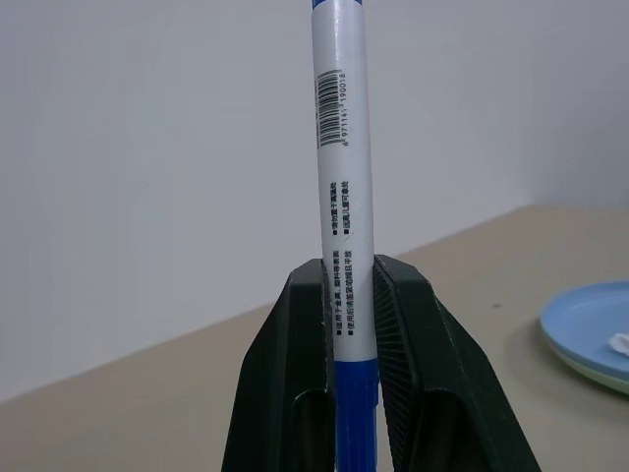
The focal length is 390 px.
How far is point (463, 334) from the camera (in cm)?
6.6
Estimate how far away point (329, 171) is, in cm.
9.0
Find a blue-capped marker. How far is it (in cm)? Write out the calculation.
Location: (344, 152)
Opposite edges: (322, 236), (373, 234)
Apparent size = √((373 - 322)² + (236 - 234)²) = 51 px
Actual size ≈ 1.2 cm
Depth = focal length · actual size / apparent size = 390 · 1.2 / 51 = 9.2 cm
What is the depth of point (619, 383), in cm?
29.5
